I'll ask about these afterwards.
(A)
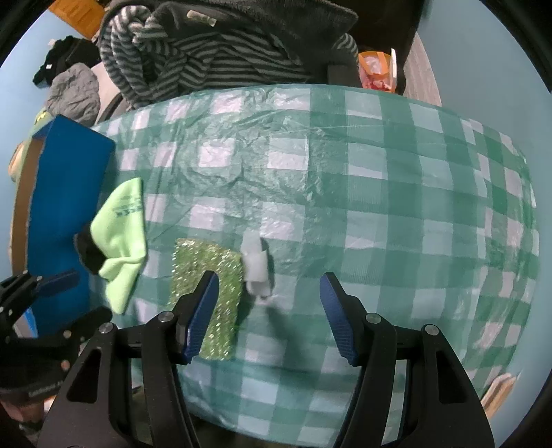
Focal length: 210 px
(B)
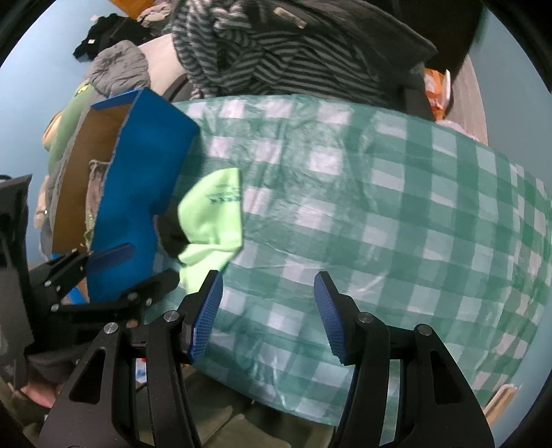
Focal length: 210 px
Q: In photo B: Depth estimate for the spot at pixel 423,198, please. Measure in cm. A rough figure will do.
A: I'd estimate 18 cm.
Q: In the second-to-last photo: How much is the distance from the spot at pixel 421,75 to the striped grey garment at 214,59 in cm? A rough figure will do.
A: 72 cm or so.
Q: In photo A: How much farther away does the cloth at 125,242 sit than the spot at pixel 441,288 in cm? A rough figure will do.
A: It's 7 cm deeper.
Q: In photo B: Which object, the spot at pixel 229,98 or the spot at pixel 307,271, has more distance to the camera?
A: I'd go with the spot at pixel 229,98.
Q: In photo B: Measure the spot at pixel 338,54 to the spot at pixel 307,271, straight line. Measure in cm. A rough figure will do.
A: Straight line: 38 cm.
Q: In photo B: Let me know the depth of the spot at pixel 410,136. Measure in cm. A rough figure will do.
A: I'd say 18 cm.
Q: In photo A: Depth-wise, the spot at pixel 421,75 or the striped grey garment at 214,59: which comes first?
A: The closer one is the striped grey garment at 214,59.
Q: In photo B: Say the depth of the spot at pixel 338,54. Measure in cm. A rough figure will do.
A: Depth: 29 cm.
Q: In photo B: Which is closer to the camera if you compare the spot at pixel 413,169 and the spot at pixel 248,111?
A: The spot at pixel 413,169 is in front.
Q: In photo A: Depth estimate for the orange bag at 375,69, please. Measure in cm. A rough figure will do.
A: I'd say 50 cm.
